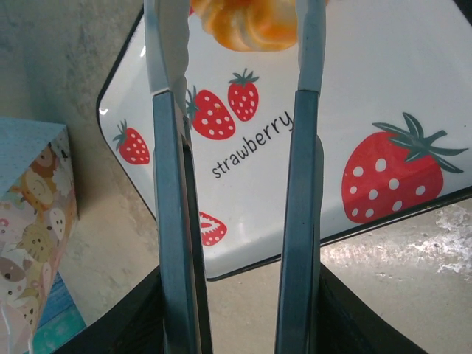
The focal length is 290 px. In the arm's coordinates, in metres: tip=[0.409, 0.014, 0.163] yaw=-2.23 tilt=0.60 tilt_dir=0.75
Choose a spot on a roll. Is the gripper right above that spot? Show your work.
Roll: pixel (243, 22)
Where the gripper would land: (240, 273)
Error right in the image ≈ -0.068 m
Error up in the image ≈ 0.086 m
Image right, in the arm's axes = (cos(yaw), sin(yaw)) = (cos(-2.23), sin(-2.23)) = (-0.612, -0.790)
Image up, in the arm's axes = (-sin(yaw), cos(yaw)) = (0.790, -0.612)
Move = error right × image right + error up × image up = -0.068 × (-0.612, -0.790) + 0.086 × (0.790, -0.612) = (0.110, 0.001) m
Target = tip + move = (0.409, 0.014) + (0.110, 0.001) = (0.519, 0.015) m
Length of the move = √(0.110² + 0.001²) = 0.110 m
Lined up (within 0.02 m)? 0.110 ≥ 0.02, so no
